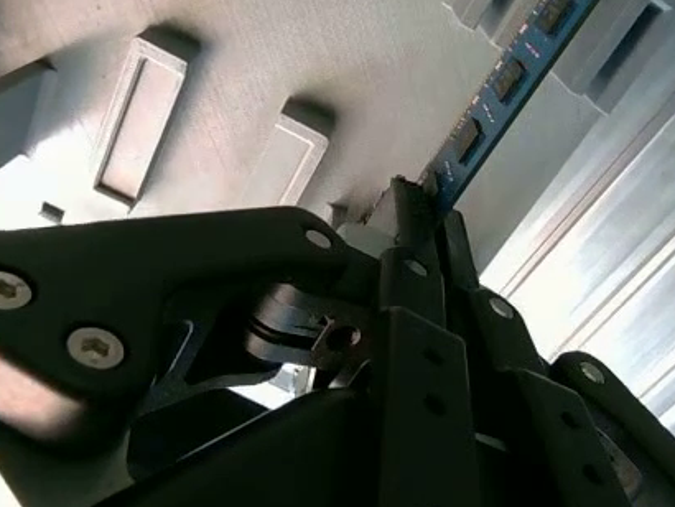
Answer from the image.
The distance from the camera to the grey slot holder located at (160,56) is 19cm.
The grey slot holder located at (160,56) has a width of 2cm.
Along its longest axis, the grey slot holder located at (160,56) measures 6cm.
